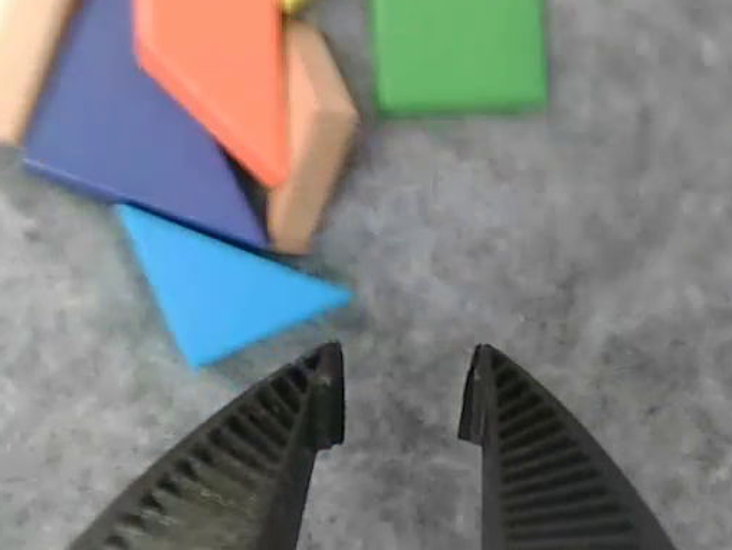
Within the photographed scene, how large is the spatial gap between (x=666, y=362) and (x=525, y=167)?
52 mm

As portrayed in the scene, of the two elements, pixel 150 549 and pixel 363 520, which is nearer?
pixel 150 549

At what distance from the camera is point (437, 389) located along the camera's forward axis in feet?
0.453

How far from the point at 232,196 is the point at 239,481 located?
0.059 m

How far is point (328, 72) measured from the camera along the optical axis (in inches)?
4.83

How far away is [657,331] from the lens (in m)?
0.142

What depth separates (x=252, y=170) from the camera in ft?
0.429

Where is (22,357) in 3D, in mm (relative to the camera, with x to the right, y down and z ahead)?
(-68, 16, 131)

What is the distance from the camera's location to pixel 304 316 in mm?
130

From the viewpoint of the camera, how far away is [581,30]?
13.9cm

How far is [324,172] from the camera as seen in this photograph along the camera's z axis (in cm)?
12.5

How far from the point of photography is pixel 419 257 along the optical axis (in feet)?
0.451

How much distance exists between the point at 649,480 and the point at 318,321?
7.9 centimetres

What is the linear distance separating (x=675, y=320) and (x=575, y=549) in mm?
77

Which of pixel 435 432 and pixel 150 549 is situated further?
pixel 435 432

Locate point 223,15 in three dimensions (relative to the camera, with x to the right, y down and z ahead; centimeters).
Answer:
(-2.7, -5.0, 12.5)

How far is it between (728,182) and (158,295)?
123 mm

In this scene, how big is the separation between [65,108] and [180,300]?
0.043 meters

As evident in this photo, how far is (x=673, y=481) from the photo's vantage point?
0.466 ft

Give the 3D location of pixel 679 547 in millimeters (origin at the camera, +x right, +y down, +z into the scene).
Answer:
(68, 59, 142)
